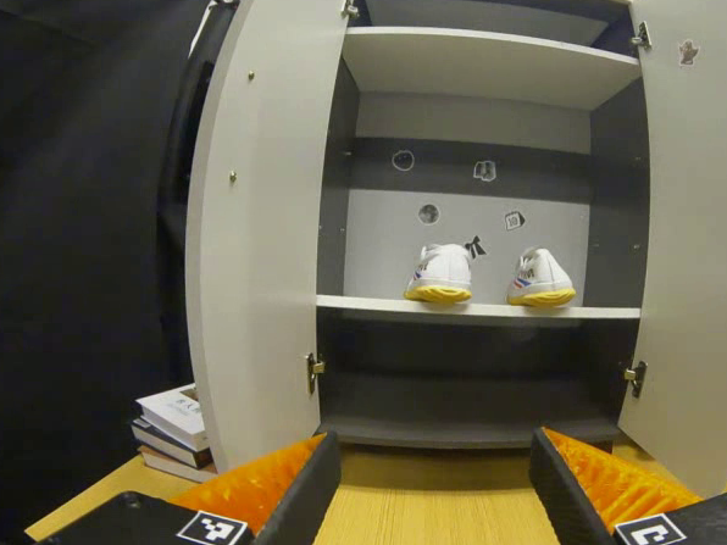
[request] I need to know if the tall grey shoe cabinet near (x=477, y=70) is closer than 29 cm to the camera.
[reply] No
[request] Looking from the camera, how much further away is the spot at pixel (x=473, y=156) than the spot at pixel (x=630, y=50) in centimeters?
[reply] 26.3 cm
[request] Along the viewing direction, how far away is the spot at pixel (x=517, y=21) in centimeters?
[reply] 57.0 cm
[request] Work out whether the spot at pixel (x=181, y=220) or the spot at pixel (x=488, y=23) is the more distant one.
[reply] The spot at pixel (x=181, y=220)
